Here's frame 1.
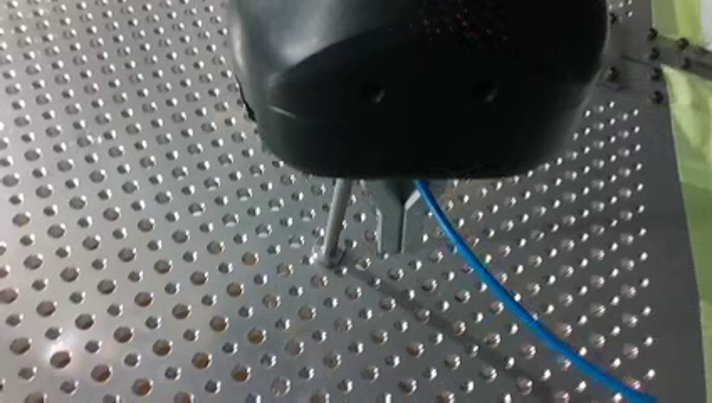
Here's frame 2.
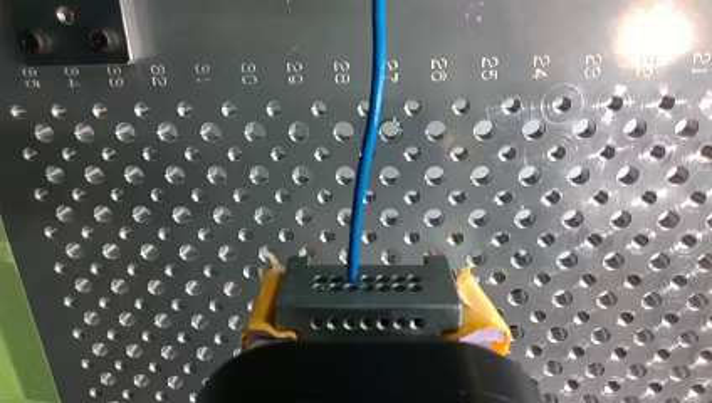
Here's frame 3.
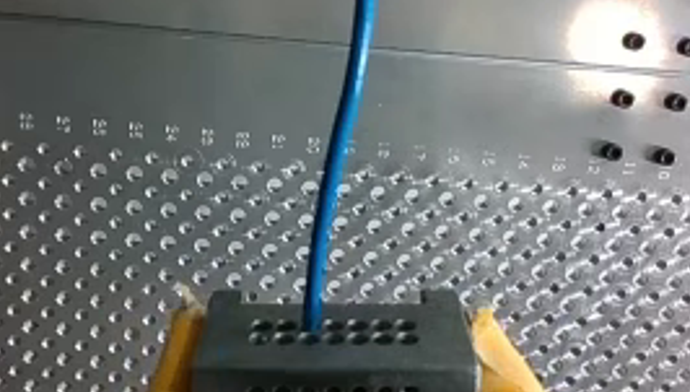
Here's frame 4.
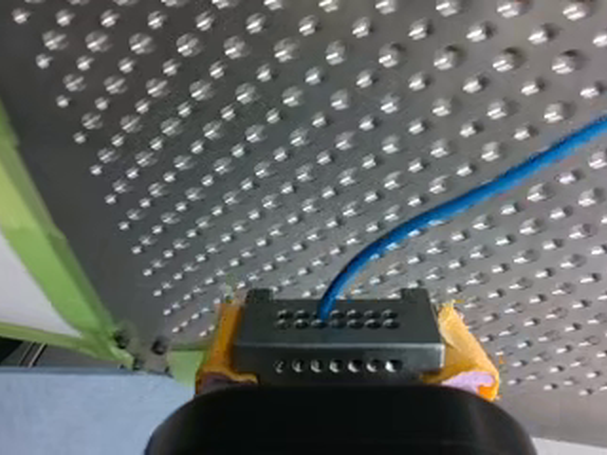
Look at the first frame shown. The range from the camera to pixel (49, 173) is 29.1 cm.
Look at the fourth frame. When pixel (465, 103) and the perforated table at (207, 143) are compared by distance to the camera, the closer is pixel (465, 103).
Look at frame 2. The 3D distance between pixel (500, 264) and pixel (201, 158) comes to 14.7 cm.
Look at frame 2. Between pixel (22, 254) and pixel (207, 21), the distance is 15.8 cm.
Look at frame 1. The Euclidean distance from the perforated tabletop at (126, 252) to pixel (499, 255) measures 21.4 cm.
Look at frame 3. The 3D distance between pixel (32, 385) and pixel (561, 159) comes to 34.7 cm.
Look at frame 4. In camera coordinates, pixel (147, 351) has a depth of 43.2 cm.
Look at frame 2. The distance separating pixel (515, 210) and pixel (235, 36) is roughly 14.2 cm.
